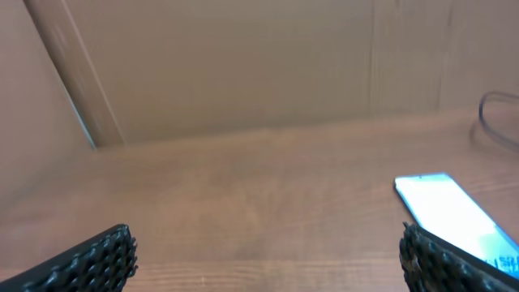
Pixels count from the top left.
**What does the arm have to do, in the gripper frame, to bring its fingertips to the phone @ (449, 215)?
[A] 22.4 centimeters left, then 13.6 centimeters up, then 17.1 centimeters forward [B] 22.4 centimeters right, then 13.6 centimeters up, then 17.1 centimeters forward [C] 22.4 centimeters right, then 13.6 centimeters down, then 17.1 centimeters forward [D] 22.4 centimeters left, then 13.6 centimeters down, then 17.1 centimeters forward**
C

